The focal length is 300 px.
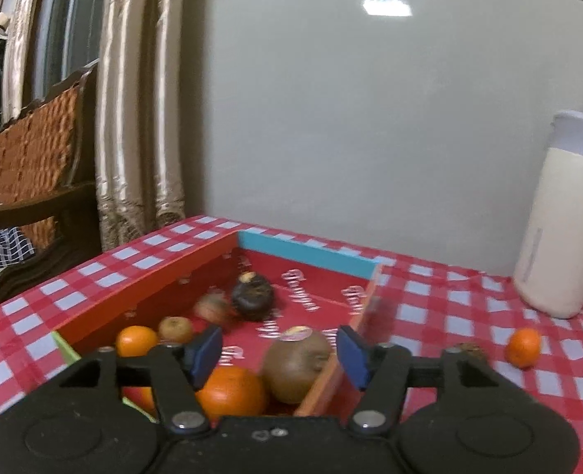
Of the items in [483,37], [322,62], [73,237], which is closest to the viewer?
[483,37]

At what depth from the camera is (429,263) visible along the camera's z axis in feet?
1.413

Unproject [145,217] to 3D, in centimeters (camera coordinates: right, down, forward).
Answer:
(-30.9, -4.5, 59.9)

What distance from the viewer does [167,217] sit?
616 mm

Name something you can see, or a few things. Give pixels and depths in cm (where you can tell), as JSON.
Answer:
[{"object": "blurred brown fruit", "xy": [211, 306], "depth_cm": 27.3}, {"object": "red cardboard box", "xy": [156, 287], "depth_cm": 24.8}, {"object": "small kiwi", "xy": [175, 329], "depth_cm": 22.9}, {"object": "white thermos jug", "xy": [562, 218]}, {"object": "dark fruit", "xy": [470, 349]}]

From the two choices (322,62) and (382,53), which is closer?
(382,53)

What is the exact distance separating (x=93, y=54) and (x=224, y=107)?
3.821ft

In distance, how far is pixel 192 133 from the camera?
2.083 ft

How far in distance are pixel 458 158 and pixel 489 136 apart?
6.7cm

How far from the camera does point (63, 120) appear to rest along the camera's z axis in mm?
616

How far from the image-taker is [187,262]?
284 millimetres

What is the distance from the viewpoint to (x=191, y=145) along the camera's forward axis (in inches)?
25.39

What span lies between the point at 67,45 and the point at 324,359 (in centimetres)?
162.2

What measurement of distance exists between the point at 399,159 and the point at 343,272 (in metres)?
0.258

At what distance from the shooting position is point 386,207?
50.0cm

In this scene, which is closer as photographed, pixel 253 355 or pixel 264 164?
pixel 253 355

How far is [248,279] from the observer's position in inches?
11.55

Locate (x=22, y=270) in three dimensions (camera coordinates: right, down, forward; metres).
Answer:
(-0.645, 0.067, 0.525)
